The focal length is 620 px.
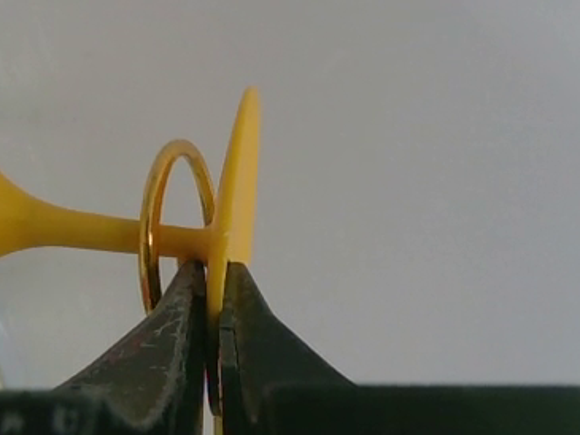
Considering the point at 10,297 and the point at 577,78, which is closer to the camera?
the point at 577,78

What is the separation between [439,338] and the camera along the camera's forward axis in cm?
46.0

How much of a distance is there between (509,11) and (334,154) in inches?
5.00

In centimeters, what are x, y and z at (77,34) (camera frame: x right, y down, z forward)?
(-13.2, -11.4, 37.0)

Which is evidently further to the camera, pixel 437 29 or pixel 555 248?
pixel 555 248

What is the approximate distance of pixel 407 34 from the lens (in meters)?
0.344

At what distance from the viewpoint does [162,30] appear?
1.187 ft

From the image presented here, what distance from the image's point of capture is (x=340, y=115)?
0.376 metres

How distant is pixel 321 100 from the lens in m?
0.373

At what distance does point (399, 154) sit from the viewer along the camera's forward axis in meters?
0.386

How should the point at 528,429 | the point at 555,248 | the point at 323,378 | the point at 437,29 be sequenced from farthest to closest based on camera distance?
the point at 555,248, the point at 437,29, the point at 323,378, the point at 528,429

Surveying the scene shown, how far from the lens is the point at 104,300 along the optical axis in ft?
1.619

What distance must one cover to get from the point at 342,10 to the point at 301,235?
0.511 ft

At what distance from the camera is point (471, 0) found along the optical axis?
1.082ft

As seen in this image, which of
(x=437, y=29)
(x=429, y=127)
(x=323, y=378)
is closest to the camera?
(x=323, y=378)

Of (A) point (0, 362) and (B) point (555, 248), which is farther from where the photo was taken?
(A) point (0, 362)

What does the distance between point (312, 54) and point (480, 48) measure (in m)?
0.092

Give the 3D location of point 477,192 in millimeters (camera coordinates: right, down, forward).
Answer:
(114, -16, 392)

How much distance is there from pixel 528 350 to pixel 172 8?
1.085ft

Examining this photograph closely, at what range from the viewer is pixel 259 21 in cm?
35.1

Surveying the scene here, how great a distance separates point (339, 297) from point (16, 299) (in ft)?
0.871

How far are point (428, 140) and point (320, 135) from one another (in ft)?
0.211

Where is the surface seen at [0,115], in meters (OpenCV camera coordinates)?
(-0.199, -0.070, 0.408)
